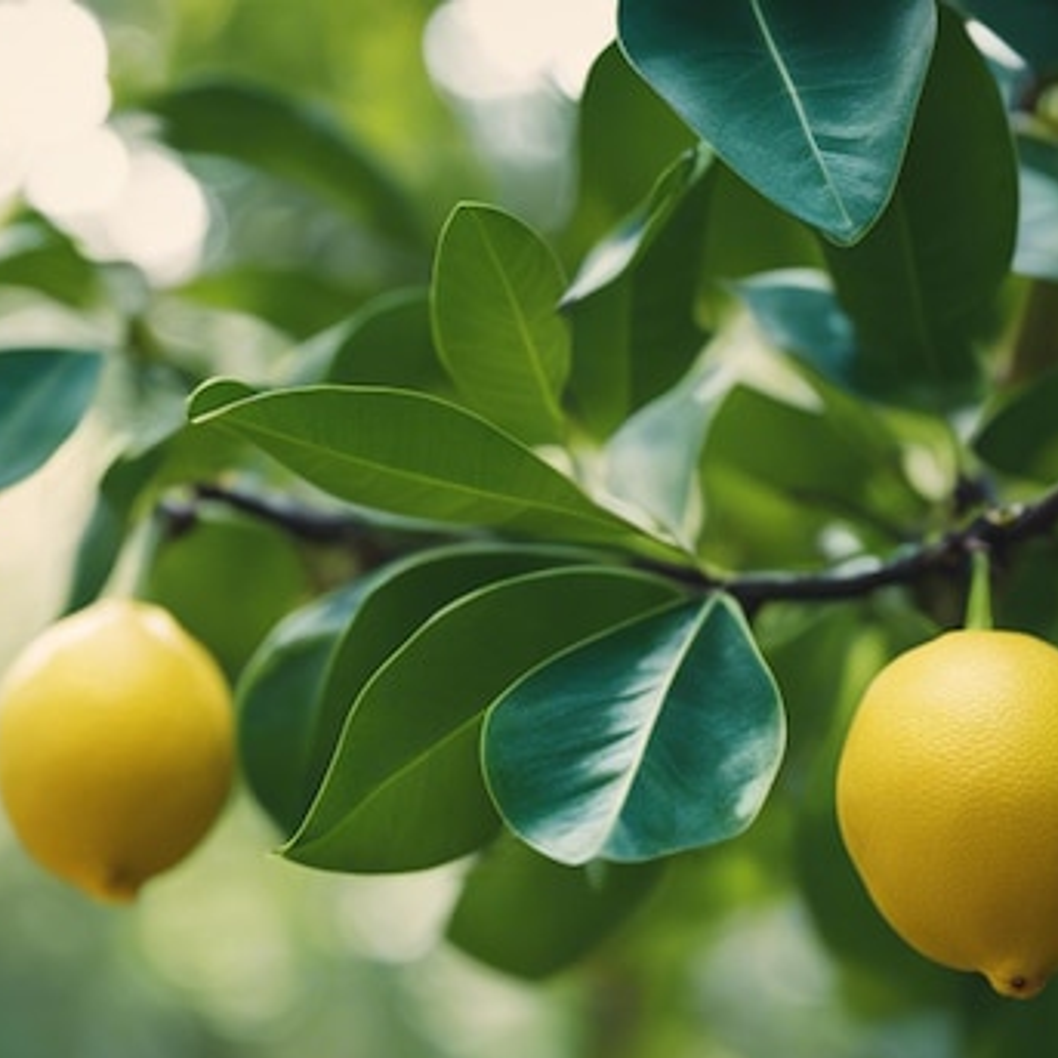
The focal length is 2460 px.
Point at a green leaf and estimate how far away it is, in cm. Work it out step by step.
Position in the image: (424, 461)
Endpoints: (195, 417), (658, 547)
Size in the image = sqrt((658 - 195)**2 + (547 - 417)**2) = 481 px
True size ~ 10.1 cm
Distance from the camera = focal length * true size / size in the image = 2460 * 10.1 / 481 = 51.7 cm
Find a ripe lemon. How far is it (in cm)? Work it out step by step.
Position in the image: (994, 806)
Endpoints: (936, 640), (1053, 973)
Size in the image = sqrt((1053 - 936)**2 + (973 - 640)**2) = 353 px
True size ~ 7.1 cm
Distance from the camera = focal length * true size / size in the image = 2460 * 7.1 / 353 = 49.5 cm
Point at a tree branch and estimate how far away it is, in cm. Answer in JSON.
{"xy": [859, 575], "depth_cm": 56.1}
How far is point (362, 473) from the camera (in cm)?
51.6
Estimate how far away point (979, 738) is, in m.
0.491
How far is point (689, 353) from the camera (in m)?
0.595
